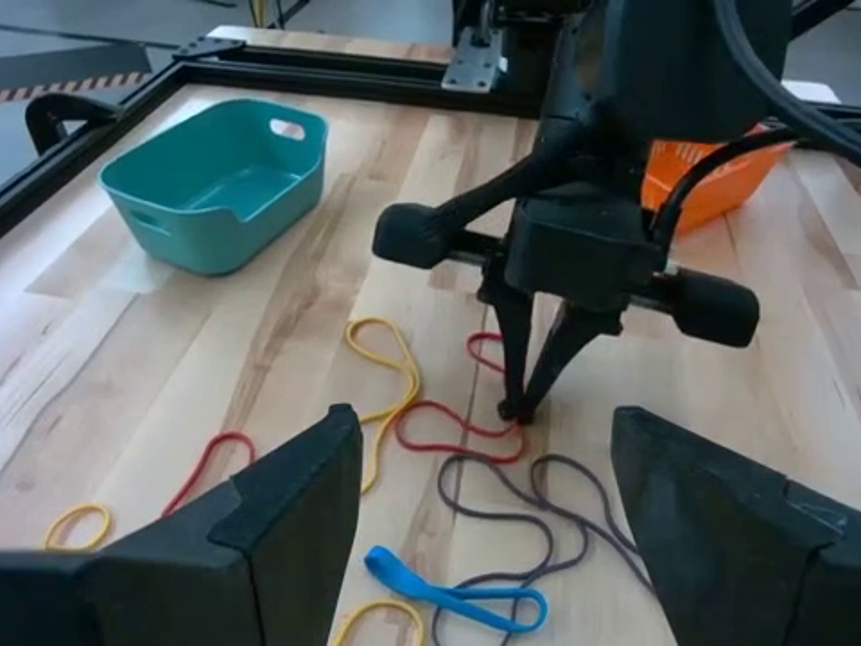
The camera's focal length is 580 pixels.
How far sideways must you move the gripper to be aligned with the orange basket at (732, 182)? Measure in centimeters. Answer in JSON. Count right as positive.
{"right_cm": 21.4}
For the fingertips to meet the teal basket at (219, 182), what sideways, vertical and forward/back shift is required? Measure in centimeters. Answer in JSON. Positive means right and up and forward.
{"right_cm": -19.1, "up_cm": 0.6, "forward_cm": 39.3}
